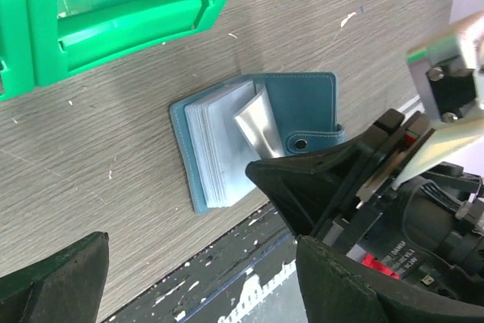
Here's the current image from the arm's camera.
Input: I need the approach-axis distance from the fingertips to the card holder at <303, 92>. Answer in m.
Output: 0.158 m
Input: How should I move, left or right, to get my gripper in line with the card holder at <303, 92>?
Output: Right
